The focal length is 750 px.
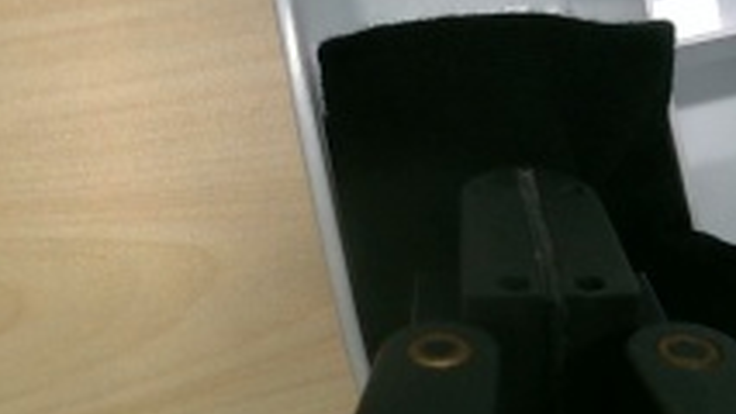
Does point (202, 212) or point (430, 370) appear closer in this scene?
point (430, 370)

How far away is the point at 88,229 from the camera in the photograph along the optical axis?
0.639 ft

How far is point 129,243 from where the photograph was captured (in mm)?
194

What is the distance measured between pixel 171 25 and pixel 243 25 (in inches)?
0.70

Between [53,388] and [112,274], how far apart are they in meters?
0.032

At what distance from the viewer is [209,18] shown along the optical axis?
19.1cm

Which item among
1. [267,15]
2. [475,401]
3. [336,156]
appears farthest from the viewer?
[267,15]

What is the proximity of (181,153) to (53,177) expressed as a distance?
0.105 ft

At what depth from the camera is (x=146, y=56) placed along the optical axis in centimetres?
19.2

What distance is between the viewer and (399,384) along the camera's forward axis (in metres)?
0.066

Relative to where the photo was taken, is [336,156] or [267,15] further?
[267,15]

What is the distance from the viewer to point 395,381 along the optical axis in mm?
66

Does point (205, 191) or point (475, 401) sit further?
point (205, 191)

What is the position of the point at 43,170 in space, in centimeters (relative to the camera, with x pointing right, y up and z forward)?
(-8.0, 0.9, 19.5)

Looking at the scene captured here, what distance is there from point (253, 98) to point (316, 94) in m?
0.099

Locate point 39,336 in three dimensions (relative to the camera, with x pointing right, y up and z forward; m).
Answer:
(-0.081, -0.032, 0.196)

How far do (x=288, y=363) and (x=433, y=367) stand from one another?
131mm

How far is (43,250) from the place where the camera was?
0.195m

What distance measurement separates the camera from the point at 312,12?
0.127m

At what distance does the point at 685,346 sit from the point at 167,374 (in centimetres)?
15.1

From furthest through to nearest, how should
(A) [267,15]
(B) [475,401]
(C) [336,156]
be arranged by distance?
(A) [267,15]
(C) [336,156]
(B) [475,401]

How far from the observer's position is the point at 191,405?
195mm

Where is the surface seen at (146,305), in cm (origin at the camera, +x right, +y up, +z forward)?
(-5.4, -2.4, 19.5)
